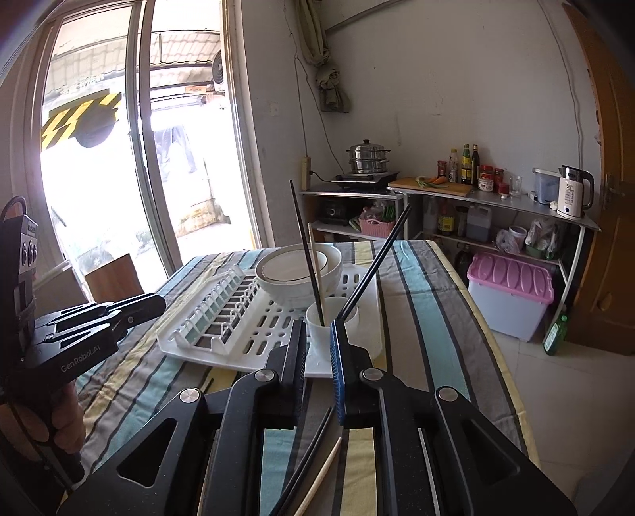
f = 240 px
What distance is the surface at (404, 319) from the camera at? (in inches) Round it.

15 inches

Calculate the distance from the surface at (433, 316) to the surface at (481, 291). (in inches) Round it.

38 inches

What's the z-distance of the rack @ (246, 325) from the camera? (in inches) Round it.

16 inches

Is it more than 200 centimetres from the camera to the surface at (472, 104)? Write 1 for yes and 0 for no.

0

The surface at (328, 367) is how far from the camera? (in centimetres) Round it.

30 centimetres

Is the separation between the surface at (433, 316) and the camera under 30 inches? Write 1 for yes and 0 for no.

1

